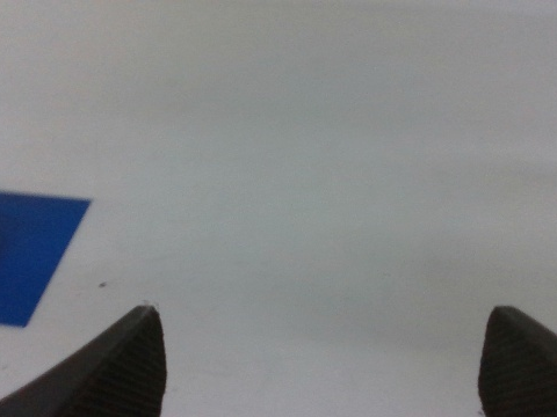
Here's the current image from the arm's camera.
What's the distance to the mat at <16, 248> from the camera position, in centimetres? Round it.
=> 35 centimetres.
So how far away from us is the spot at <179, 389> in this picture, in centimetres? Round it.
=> 28 centimetres.
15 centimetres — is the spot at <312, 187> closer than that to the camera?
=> No.
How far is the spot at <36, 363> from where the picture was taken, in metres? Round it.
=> 0.29 metres.
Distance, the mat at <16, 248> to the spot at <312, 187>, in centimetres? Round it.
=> 20 centimetres.
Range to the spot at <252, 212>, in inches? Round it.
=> 14 inches.
